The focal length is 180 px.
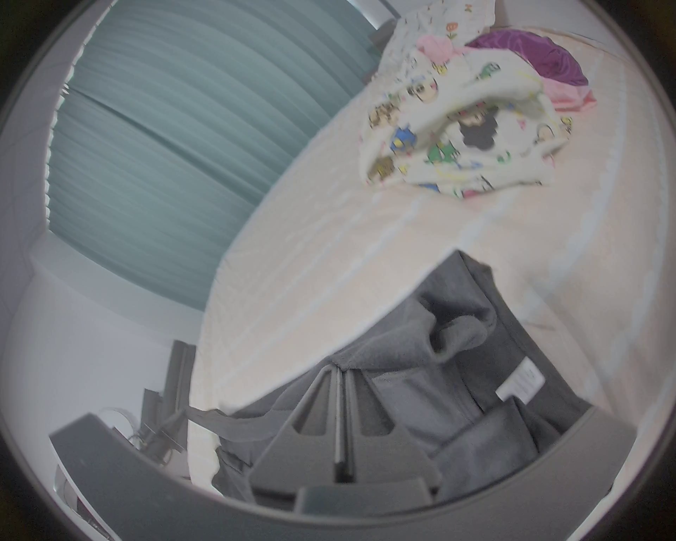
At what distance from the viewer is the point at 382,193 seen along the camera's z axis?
0.836ft

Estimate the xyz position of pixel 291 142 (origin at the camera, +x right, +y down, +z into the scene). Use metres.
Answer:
(-0.337, -0.938, 1.145)

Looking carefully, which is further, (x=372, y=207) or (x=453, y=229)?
(x=372, y=207)

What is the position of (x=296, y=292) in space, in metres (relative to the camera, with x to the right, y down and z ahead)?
(-0.072, 0.038, 0.310)

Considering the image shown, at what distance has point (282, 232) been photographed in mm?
497

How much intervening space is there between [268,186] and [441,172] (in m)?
1.454

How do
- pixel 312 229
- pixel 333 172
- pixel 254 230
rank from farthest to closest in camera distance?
pixel 254 230, pixel 333 172, pixel 312 229

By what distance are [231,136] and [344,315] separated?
1473 millimetres

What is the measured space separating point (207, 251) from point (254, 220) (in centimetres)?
106.3

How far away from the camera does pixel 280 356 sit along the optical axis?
0.265 metres

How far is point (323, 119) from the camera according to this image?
108.8 centimetres

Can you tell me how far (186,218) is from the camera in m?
1.289

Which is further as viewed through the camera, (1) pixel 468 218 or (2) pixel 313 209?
(2) pixel 313 209

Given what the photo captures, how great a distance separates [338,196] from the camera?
35.1 cm

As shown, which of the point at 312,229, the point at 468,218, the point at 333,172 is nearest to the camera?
the point at 468,218

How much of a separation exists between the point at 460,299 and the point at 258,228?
2.686 feet

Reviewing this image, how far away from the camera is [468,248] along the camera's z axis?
0.458ft

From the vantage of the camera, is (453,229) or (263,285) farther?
(263,285)

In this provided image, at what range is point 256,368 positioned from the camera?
0.305m

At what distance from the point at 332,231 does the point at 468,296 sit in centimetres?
23.9

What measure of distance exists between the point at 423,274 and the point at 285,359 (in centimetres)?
22.9

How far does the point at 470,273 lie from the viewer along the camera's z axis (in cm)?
12.1

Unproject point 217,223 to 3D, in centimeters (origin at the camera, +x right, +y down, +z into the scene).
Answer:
(-107.3, -41.8, 141.8)
